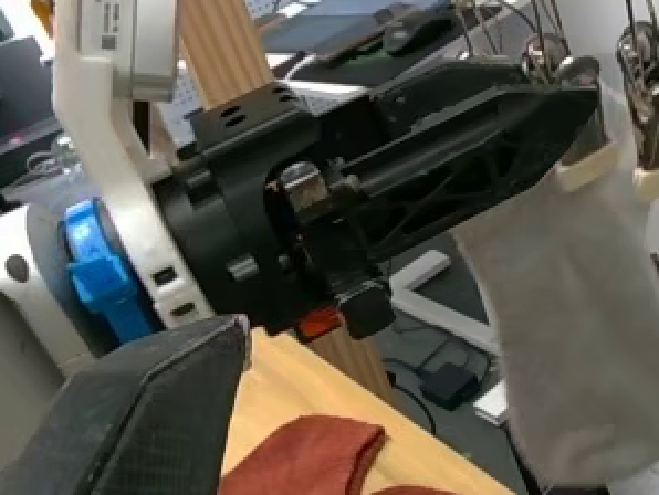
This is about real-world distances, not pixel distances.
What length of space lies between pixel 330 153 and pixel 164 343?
14.7cm

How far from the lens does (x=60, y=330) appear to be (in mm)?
222

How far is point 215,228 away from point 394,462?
27.6cm

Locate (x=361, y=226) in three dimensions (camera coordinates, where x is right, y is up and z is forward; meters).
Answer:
(0.009, 0.005, 0.219)

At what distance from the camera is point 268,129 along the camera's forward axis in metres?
0.22

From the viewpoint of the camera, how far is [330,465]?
0.46 metres

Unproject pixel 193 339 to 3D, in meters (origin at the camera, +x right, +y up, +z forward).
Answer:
(-0.014, -0.010, 0.095)

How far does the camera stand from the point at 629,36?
0.23 m

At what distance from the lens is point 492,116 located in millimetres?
223

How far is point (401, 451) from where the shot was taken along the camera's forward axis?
46.9 centimetres

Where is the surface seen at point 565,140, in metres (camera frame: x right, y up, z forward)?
(0.065, 0.029, 0.230)

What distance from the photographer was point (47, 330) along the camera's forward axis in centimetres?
22.2

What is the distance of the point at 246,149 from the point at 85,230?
0.150 ft

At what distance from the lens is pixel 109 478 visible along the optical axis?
7.1 centimetres

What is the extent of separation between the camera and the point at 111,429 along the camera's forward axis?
75 millimetres
